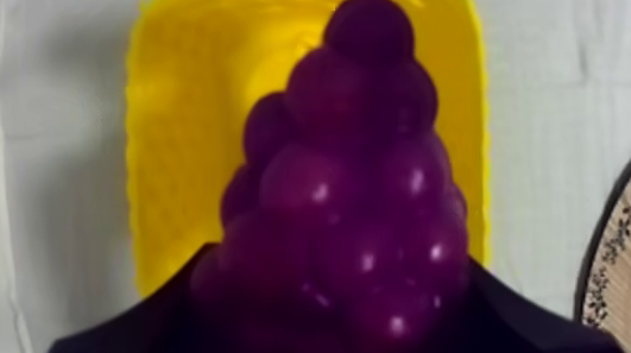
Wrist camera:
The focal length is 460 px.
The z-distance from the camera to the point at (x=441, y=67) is 10.2 in.
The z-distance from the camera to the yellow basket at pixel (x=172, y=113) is 11.1 in.
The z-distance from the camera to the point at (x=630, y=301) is 13.0 in.
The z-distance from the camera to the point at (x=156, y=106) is 10.3 in.
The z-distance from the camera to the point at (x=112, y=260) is 14.3 in.
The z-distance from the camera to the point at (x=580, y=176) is 13.0 in.
